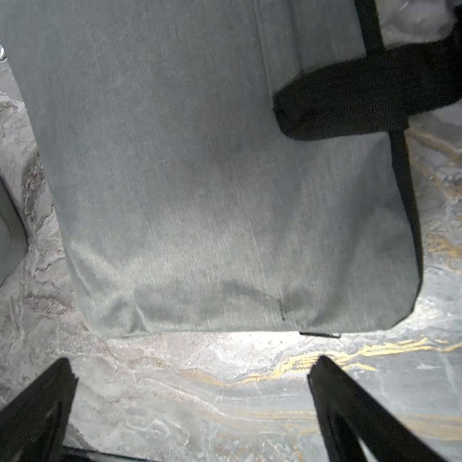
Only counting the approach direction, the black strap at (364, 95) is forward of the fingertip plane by 87 mm.
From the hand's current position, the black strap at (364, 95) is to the right.
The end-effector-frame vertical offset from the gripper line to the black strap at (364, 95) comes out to 86 mm up.
